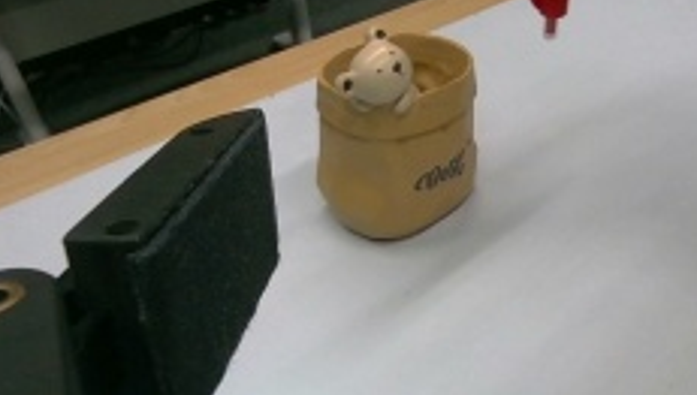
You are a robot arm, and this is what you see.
front-most of point (x=179, y=40), point (x=351, y=143):
point (x=351, y=143)
point (x=517, y=16) z-depth (millimeters):
540
more remote of point (x=1, y=366) and point (x=620, y=161):
point (x=620, y=161)
closest between point (x=351, y=22) and point (x=158, y=1):
point (x=158, y=1)
3D distance between point (x=179, y=40) and point (x=620, y=161) (millimeters):
2022
